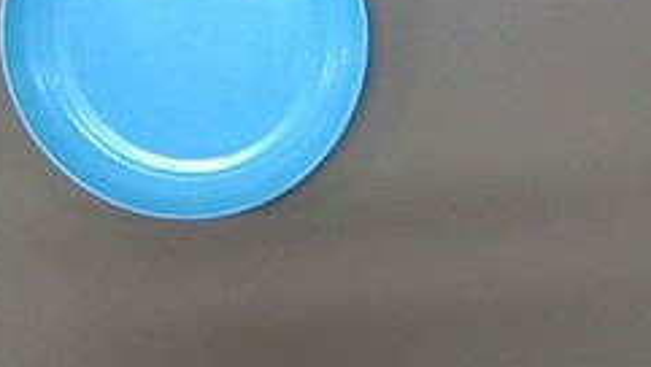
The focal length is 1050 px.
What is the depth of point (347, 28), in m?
0.566
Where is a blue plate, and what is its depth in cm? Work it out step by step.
Location: (185, 20)
Edges: (1, 35), (366, 35)
Span in the image = 366 - 1 = 365 px
True span ~ 19.7 cm
Distance = focal length * true span / span in the image = 1050 * 19.7 / 365 = 56.7 cm
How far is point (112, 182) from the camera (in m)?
0.576
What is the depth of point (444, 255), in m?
0.597
